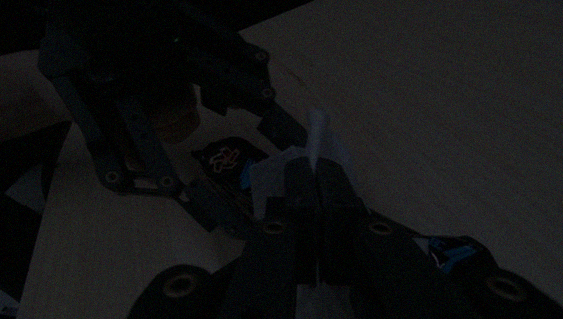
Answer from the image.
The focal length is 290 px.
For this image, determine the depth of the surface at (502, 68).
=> 24.1 centimetres.
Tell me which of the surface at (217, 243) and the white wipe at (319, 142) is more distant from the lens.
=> The surface at (217, 243).
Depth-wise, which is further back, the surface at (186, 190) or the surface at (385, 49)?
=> The surface at (385, 49).
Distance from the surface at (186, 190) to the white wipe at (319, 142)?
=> 6.2 centimetres.
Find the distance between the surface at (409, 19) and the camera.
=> 33.5 centimetres.
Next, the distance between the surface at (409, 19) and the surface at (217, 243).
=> 32.6 centimetres.
